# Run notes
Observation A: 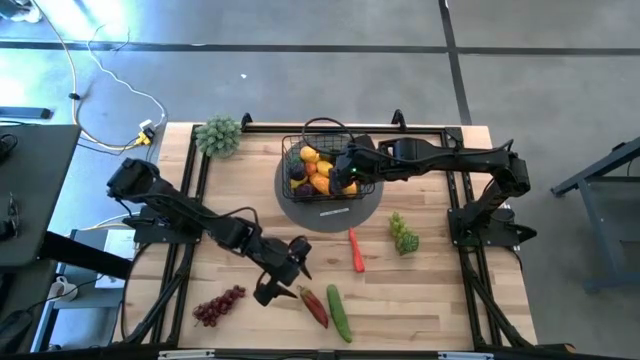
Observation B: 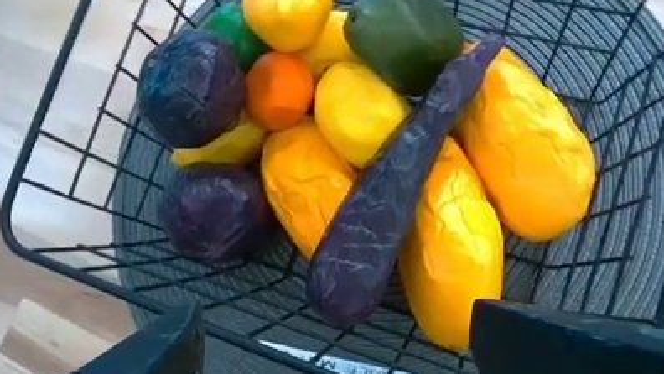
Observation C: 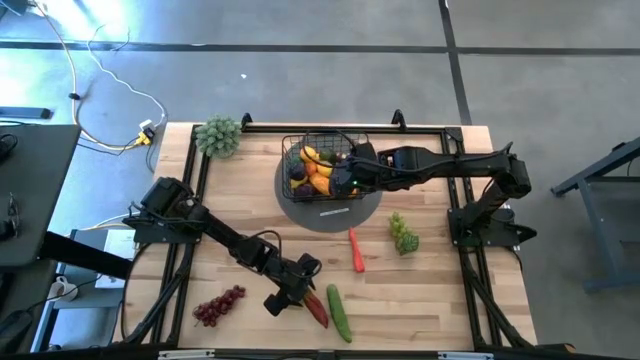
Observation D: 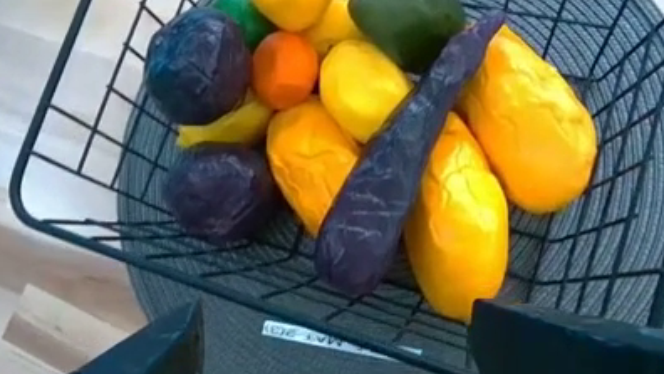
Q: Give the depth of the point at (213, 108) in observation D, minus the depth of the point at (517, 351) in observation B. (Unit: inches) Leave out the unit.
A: 8
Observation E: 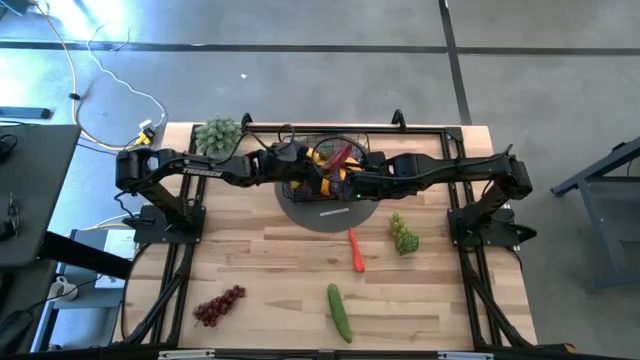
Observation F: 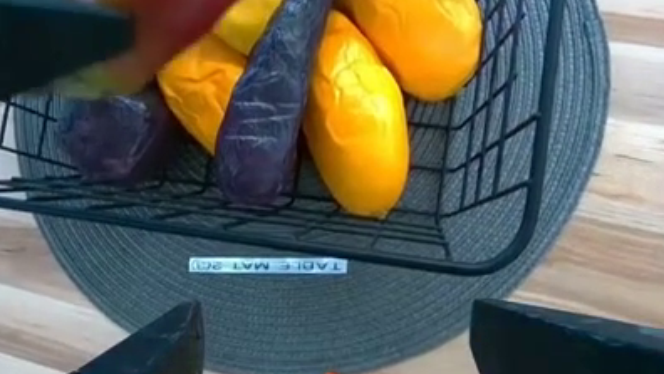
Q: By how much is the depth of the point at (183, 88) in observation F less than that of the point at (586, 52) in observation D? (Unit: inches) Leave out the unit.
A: 2
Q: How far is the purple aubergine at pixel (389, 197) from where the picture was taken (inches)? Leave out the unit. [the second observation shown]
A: 10
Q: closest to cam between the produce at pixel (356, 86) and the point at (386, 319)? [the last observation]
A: produce at pixel (356, 86)
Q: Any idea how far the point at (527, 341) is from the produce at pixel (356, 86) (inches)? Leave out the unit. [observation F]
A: 8
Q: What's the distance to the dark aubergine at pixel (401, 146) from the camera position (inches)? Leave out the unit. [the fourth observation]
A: 10
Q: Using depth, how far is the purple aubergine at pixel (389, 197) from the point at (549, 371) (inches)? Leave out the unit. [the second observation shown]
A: 7
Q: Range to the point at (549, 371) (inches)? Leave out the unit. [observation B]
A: 3
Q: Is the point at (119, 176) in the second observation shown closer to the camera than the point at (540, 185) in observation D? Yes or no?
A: no
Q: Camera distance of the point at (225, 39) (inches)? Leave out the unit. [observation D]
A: 11
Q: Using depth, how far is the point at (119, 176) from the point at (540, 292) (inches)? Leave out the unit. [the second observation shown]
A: 12
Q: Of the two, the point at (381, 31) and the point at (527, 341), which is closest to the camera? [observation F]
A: point at (527, 341)
